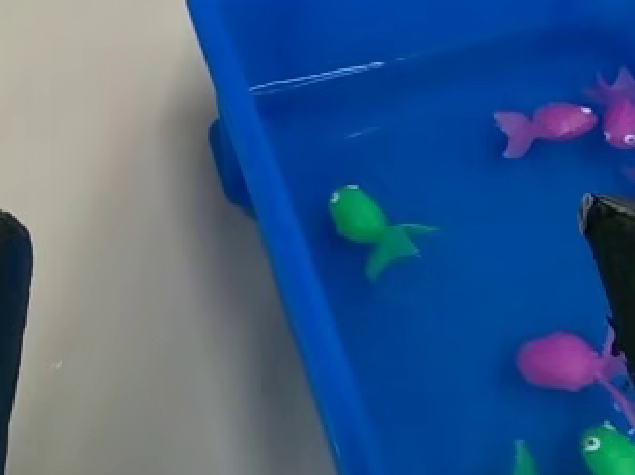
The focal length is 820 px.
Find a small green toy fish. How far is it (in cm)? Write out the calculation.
Pixel: (355, 216)
Edge pixels: (357, 186), (404, 257)
Size in pixels = √((404 − 357)² + (257 − 186)²) = 85 px
Actual size ≈ 3.0 cm
Depth = focal length × actual size ÷ size in pixels = 820 × 3.0 ÷ 85 = 28.9 cm
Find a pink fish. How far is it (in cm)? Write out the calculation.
Pixel: (559, 123)
Edge pixels: (508, 134), (596, 120)
Size in pixels = √((596 − 508)² + (134 − 120)²) = 89 px
Actual size ≈ 3.4 cm
Depth = focal length × actual size ÷ size in pixels = 820 × 3.4 ÷ 89 = 31.3 cm
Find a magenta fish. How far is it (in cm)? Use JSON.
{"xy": [559, 361], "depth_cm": 24.5}
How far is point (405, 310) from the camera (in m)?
0.272
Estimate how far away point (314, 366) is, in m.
0.200
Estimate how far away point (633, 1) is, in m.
0.325
